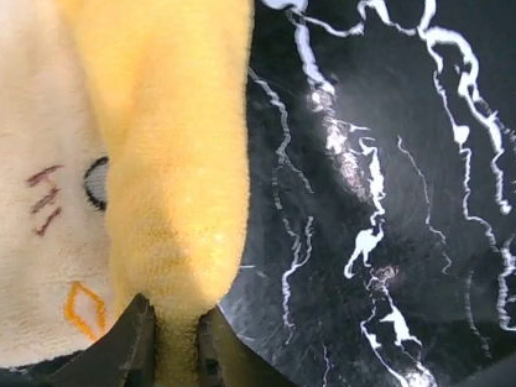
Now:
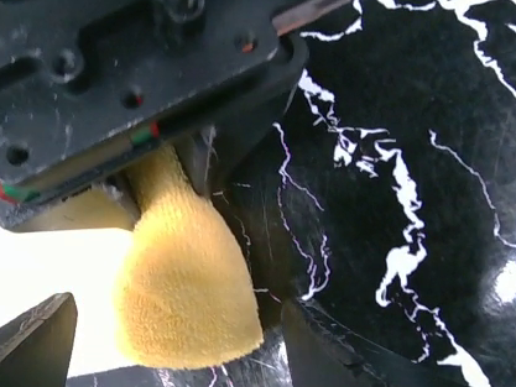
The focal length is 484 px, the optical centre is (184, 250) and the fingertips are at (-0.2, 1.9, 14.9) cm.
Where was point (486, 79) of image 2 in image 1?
[437, 105]
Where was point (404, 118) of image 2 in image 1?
[382, 121]
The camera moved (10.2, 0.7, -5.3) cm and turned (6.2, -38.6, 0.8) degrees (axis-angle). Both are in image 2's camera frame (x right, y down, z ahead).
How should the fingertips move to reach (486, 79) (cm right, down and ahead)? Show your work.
Match in image 1: (437, 105)
Lens distortion: small
With the camera's turn undone = (437, 105) rotated by (-6.2, 38.6, -0.8) degrees = (1226, 22)
Parallax in x = 1226 - 486 = 740 px
Pixels from centre = 1226 - 184 = 1042 px
Depth = (focal length * move right - pixels from centre * move ahead) / parallax = (484 * 10.2 - 1042 * (-5.3)) / 740 = (4936.8 - (-5522.6)) / 740 = 10459.4 / 740 = 14.1 cm
Right of the camera ~ 8.9 cm
Down from the camera ~ -5.1 cm
Offset = (right, down, depth) - fingertips = (8.9, -5.1, 14.1) - (-0.2, 1.9, 14.9) = (9.1, -7.0, -0.8) cm
Between the fingers? no
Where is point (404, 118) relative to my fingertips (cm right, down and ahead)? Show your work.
Match in image 1: (382, 121)
Lens distortion: small
With the camera's turn undone = (382, 121) rotated by (-6.2, 38.6, -0.8) degrees = (1020, 83)
Parallax in x = 1020 - 404 = 616 px
Pixels from centre = 1020 - 184 = 836 px
Depth = (focal length * move right - pixels from centre * move ahead) / parallax = (484 * 10.2 - 836 * (-5.3)) / 616 = (4936.8 - (-4430.8)) / 616 = 9367.6 / 616 = 15.2 cm
Right of the camera = (x - centre x) * depth / focal length = (404 - 184) * 15.2 / 484 = 6.9 cm
Down from the camera = (y - centre y) * depth / focal length = (118 - 250) * 15.2 / 484 = -4.1 cm
Offset = (right, down, depth) - fingertips = (6.9, -4.1, 15.2) - (-0.2, 1.9, 14.9) = (7.1, -6.0, 0.3) cm
Between the fingers? no
